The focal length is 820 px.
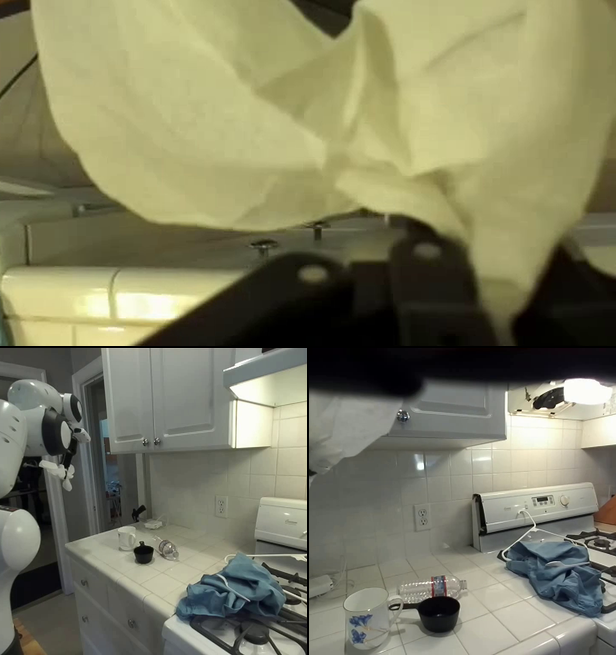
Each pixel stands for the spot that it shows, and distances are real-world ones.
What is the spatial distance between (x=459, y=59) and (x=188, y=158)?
0.057 meters

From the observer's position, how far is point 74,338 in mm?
690

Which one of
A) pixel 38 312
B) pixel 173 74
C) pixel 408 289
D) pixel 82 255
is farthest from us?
pixel 82 255

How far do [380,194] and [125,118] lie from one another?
0.178ft

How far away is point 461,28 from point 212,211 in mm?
61

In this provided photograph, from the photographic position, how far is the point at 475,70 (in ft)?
0.488

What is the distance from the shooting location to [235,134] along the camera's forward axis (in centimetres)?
16.0

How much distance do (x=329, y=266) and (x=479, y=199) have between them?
0.100 ft

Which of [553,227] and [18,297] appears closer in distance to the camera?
[553,227]

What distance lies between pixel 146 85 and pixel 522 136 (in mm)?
72

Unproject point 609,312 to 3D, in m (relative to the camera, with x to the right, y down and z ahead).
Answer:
(0.038, 0.018, 0.106)

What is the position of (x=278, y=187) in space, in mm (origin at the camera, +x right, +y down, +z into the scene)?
(-6, 3, 161)

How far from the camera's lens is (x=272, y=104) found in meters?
0.154

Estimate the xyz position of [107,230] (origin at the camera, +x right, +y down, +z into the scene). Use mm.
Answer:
(-209, 60, 851)

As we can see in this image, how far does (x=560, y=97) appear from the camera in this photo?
140 millimetres

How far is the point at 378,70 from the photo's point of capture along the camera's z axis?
0.510 feet

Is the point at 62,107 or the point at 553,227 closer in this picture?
the point at 553,227

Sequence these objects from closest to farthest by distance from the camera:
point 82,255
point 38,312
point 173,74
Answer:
point 173,74 < point 38,312 < point 82,255

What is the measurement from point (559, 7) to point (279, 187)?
6.2 cm

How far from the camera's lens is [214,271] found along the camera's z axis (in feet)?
2.100

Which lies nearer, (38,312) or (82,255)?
(38,312)

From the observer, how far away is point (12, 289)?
0.718m

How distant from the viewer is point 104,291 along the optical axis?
67.5 centimetres
